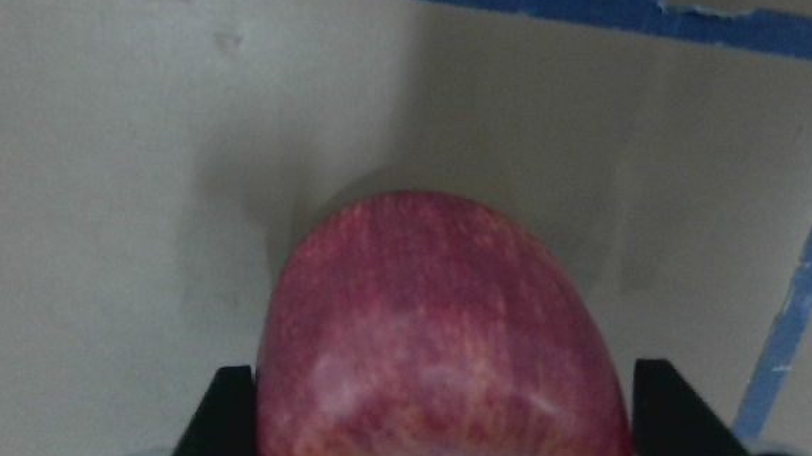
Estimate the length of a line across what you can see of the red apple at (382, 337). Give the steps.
Actual span ≈ 6.9 cm
Edges: (263, 337), (599, 337)
Span in the image = 599 - 263 = 336 px
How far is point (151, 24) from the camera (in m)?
0.14
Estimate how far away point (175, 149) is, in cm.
15.1
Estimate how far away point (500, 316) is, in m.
0.12
